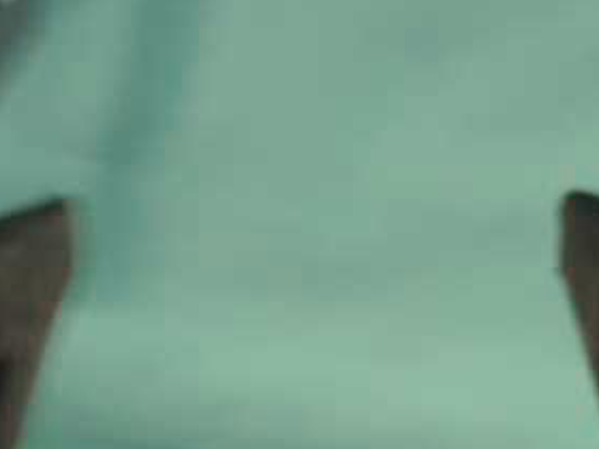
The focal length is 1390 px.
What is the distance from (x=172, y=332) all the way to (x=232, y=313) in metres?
0.02

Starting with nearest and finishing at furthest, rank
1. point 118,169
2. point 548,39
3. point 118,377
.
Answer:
1. point 548,39
2. point 118,169
3. point 118,377

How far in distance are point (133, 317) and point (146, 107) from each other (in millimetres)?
72

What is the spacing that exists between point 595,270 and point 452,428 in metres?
0.29

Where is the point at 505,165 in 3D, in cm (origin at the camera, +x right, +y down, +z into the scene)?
(5.8, -1.7, 39.2)

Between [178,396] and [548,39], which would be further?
[178,396]

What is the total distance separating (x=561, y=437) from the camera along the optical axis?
1.427 feet

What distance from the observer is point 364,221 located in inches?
15.99

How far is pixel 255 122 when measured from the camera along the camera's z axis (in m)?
0.40

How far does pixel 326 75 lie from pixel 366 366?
9.8cm

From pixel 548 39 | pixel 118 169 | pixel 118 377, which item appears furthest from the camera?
pixel 118 377

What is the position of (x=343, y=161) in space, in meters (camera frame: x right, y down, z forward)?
(0.013, -0.018, 0.397)

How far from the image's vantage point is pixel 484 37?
0.37 metres

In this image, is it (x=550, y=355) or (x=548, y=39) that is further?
(x=550, y=355)

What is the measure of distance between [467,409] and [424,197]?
7.6cm

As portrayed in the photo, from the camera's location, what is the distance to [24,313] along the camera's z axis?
14.0 centimetres

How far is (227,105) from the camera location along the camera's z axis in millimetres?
393

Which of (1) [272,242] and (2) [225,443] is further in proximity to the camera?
(2) [225,443]

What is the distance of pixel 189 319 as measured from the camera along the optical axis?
16.93 inches

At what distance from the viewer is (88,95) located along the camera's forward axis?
0.40 m

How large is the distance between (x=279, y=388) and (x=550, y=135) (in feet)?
0.39

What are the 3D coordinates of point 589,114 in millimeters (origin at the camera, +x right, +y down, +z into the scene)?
(80, -30, 381)

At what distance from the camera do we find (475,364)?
16.75 inches
